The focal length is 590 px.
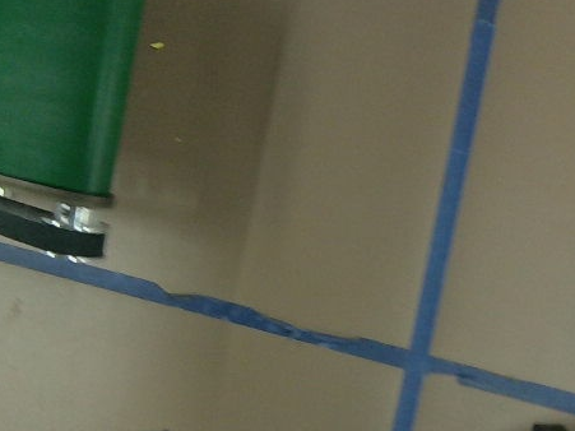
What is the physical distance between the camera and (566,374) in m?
0.273

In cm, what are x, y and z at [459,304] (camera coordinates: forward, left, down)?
(28.1, -8.3, 4.3)

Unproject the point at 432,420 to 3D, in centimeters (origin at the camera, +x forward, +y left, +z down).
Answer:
(28.6, -7.1, 10.1)

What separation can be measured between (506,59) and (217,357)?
204 mm

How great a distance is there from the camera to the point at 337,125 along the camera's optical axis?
0.288m

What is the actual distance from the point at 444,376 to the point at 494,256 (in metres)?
0.063

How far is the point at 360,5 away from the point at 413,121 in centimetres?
6.1

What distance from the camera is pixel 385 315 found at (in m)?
0.288

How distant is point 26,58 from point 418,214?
0.184m

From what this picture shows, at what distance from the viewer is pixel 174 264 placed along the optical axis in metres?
0.307

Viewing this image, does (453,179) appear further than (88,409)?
No

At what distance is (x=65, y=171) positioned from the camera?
239mm

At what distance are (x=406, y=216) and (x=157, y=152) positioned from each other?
0.427 feet

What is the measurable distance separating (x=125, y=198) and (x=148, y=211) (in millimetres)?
14

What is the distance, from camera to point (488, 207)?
277 mm

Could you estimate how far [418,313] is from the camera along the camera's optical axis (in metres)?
0.285

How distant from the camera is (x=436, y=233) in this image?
0.925 feet

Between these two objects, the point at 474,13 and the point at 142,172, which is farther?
the point at 142,172

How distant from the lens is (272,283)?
29.8 cm

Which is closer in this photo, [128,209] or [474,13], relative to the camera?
[474,13]

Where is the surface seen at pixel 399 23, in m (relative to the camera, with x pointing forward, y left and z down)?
(0.281, -0.054, -0.091)
